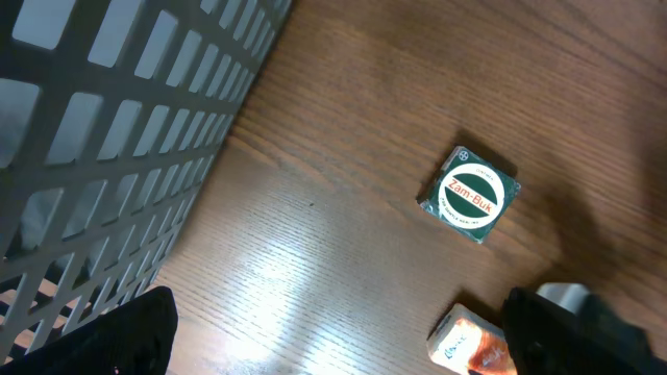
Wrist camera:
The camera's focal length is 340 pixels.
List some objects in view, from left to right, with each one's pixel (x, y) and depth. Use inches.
1. gray plastic basket: [115, 115], 5.2 in
2. white and orange package: [464, 343], 11.7 in
3. green Zam-Buk box: [469, 195], 11.3 in

